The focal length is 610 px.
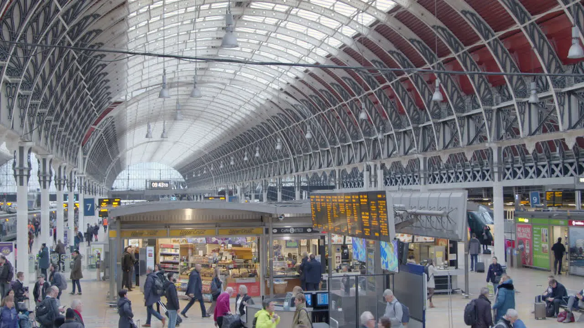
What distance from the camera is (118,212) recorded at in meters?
21.3

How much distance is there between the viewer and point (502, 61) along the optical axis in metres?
30.0

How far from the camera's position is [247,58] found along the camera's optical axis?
164 ft

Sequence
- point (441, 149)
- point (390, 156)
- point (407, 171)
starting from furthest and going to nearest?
point (407, 171) > point (390, 156) > point (441, 149)

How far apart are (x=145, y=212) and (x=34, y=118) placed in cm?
1048

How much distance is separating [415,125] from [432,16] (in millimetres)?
10769

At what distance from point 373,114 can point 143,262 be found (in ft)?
86.2

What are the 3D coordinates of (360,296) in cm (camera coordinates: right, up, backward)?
(173, -338, -1564)

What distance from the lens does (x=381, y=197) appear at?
14961mm

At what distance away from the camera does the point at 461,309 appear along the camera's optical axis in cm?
2064

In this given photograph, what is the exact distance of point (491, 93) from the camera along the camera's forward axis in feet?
109

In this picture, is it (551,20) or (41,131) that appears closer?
(551,20)

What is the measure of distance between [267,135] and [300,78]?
23.2m

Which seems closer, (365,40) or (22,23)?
(22,23)

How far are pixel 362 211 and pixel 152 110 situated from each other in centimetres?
6042

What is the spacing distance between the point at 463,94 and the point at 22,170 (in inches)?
950

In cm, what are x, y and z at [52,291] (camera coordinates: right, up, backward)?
(-523, -280, -1344)

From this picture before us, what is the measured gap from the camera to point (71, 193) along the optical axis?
4725 centimetres

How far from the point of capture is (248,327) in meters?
14.6

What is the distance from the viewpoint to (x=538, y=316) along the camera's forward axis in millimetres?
18391

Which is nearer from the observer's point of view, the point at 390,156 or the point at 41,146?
the point at 41,146

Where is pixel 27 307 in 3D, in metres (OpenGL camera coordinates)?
(-8.24, -4.46, -19.12)

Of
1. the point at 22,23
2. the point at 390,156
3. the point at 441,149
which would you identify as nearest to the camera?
the point at 22,23
